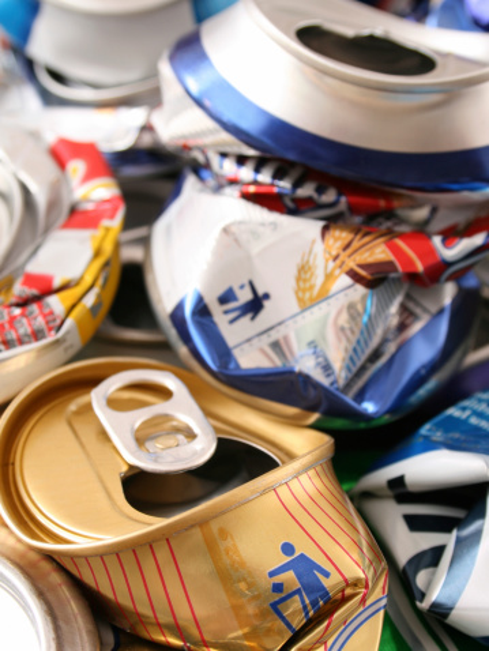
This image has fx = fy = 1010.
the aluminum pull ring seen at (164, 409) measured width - 1.7 cm
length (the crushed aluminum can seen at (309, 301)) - 6.5 cm
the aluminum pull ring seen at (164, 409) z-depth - 18.5 cm
